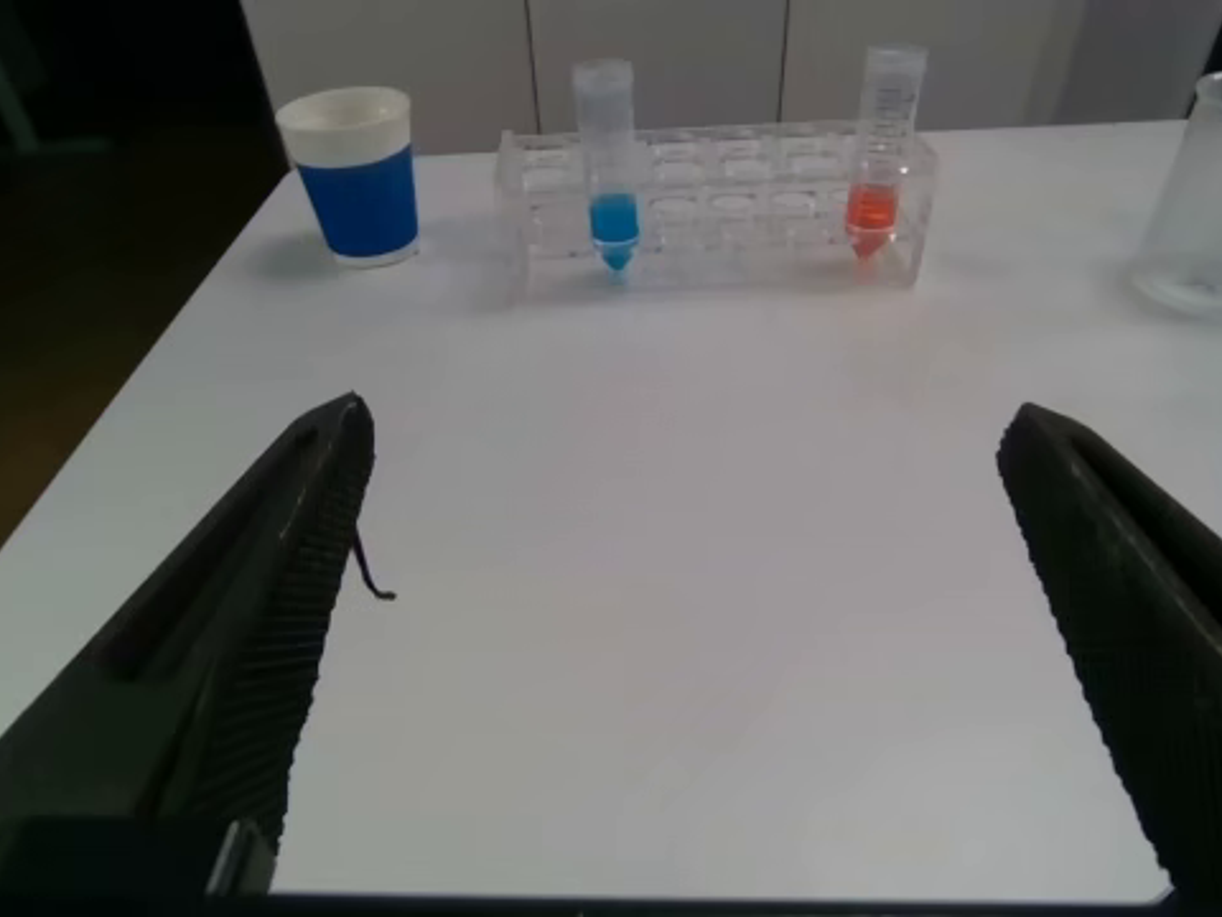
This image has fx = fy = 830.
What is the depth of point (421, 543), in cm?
34.0
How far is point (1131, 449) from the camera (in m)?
0.363
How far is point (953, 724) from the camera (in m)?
0.269
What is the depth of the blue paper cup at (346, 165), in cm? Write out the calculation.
True size ≈ 10.6 cm
Edges: (341, 91), (353, 266)
Size in the image = √((353 - 341)² + (266 - 91)²) = 175 px
Distance from the camera = focal length × true size / size in the image = 830 × 10.6 / 175 = 50.3 cm
